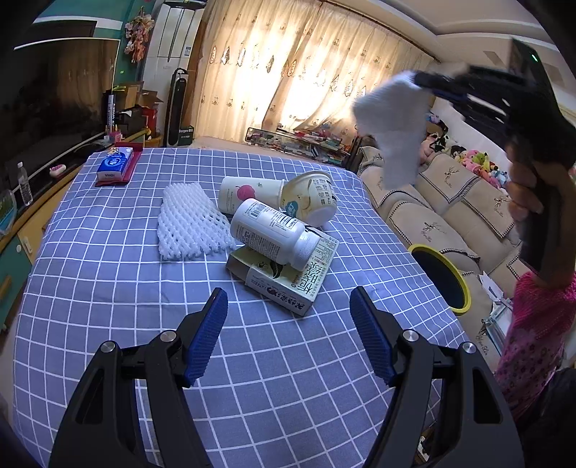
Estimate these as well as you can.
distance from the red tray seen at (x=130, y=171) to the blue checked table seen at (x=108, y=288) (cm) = 25.2
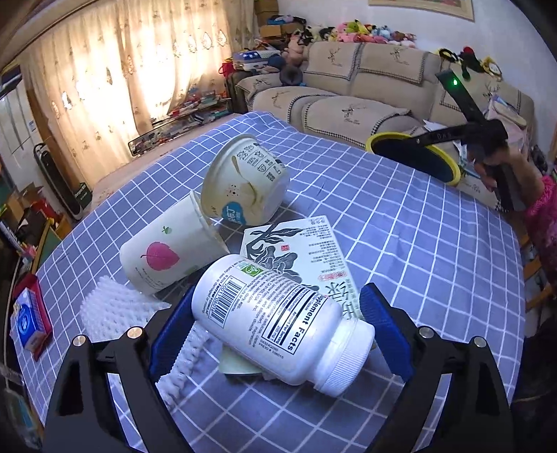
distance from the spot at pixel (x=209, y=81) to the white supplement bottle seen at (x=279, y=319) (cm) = 295.5
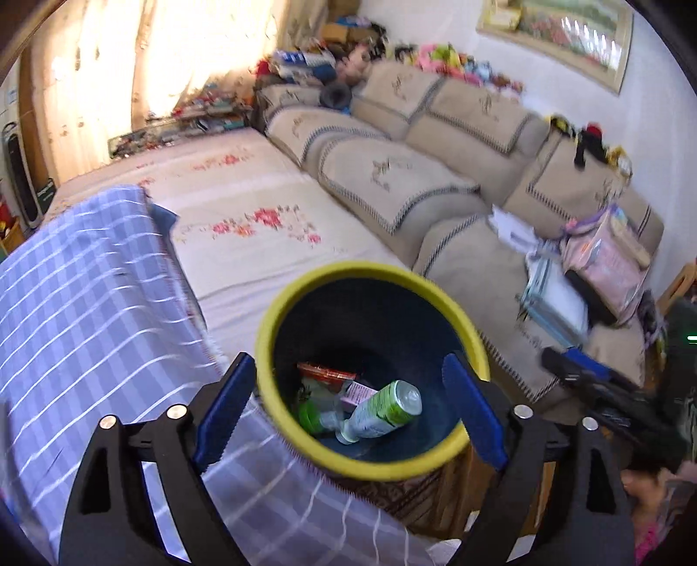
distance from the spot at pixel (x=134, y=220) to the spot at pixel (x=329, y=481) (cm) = 32.7
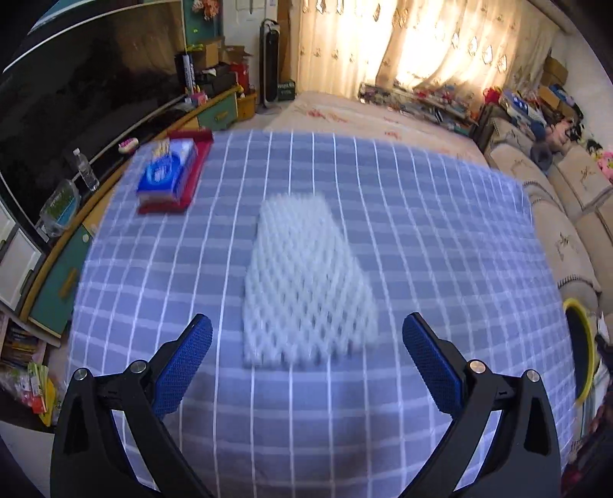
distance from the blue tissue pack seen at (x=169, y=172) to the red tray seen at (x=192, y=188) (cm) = 3.0
